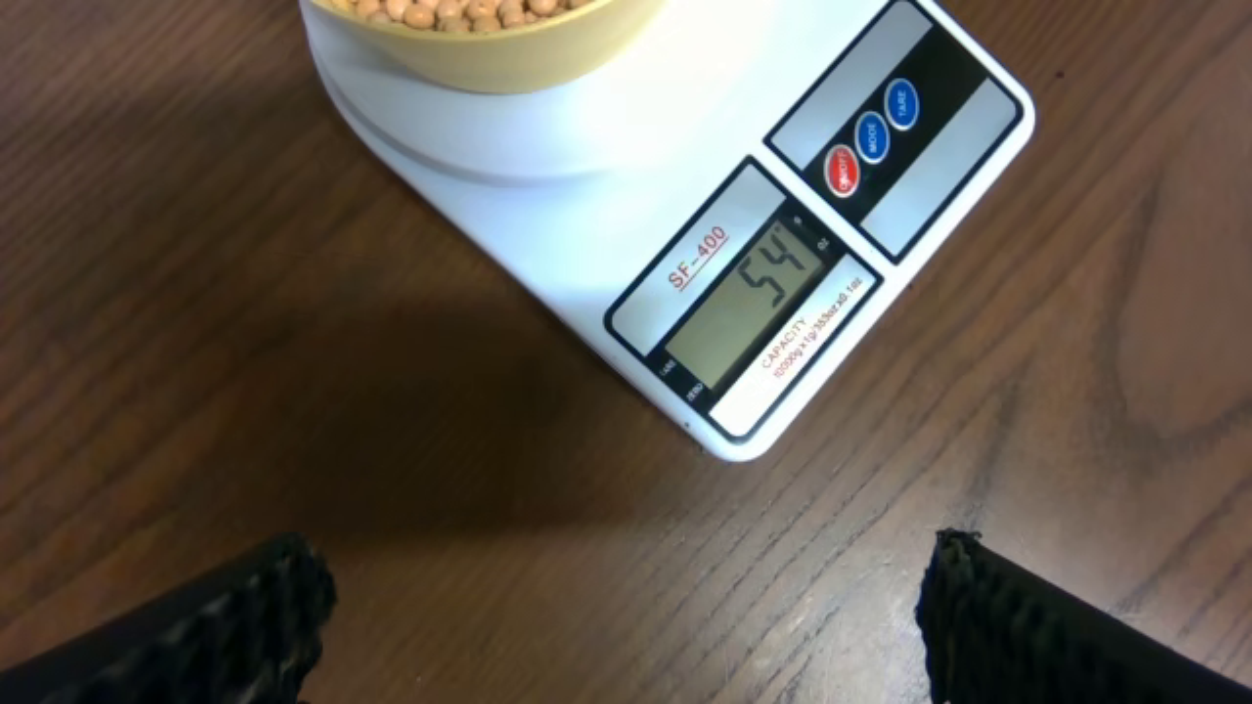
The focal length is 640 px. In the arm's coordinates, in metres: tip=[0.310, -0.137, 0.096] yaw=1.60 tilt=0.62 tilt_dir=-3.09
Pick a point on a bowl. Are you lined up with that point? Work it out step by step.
Bowl: at (533, 57)
Where the gripper would land if lowered straight down: (633, 517)
Offset right in the image: about -0.024 m
Offset up in the image: about 0.110 m
Image right, in the arm's axes = (cos(yaw), sin(yaw)) = (cos(1.60), sin(1.60)) = (-0.029, 1.000)
Image up, in the arm's axes = (-sin(yaw), cos(yaw)) = (-1.000, -0.029)
Move = offset right * image right + offset up * image up = -0.024 * (-0.029, 1.000) + 0.110 * (-1.000, -0.029) = (-0.109, -0.027) m
Goal = tip + move = (0.310, -0.137) + (-0.109, -0.027) = (0.201, -0.164) m
Distance to move = sqrt((-0.109)^2 + (-0.027)^2) = 0.112 m
Lined up (within 0.02 m)? 0.112 >= 0.02, so no
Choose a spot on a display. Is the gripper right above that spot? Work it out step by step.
Display: at (771, 274)
Where the gripper would land if lowered straight down: (633, 517)
Offset right in the image: about 0.040 m
Offset up in the image: about 0.072 m
Image right, in the arm's axes = (cos(yaw), sin(yaw)) = (cos(1.60), sin(1.60)) = (-0.029, 1.000)
Image up, in the arm's axes = (-sin(yaw), cos(yaw)) = (-1.000, -0.029)
Move = offset right * image right + offset up * image up = 0.040 * (-0.029, 1.000) + 0.072 * (-1.000, -0.029) = (-0.073, 0.038) m
Goal = tip + move = (0.310, -0.137) + (-0.073, 0.038) = (0.237, -0.099) m
Distance to move = sqrt((-0.073)^2 + 0.038^2) = 0.082 m
Lined up (within 0.02 m)? 0.082 >= 0.02, so no
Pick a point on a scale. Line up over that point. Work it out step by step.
Scale: at (715, 194)
Where the gripper would land if lowered straight down: (633, 517)
Offset right in the image: about 0.023 m
Offset up in the image: about 0.094 m
Image right, in the arm's axes = (cos(yaw), sin(yaw)) = (cos(1.60), sin(1.60)) = (-0.029, 1.000)
Image up, in the arm's axes = (-sin(yaw), cos(yaw)) = (-1.000, -0.029)
Move = offset right * image right + offset up * image up = 0.023 * (-0.029, 1.000) + 0.094 * (-1.000, -0.029) = (-0.095, 0.020) m
Goal = tip + move = (0.310, -0.137) + (-0.095, 0.020) = (0.215, -0.117) m
Distance to move = sqrt((-0.095)^2 + 0.020^2) = 0.097 m
Lined up before moving (within 0.02 m)? 0.097 >= 0.02, so no
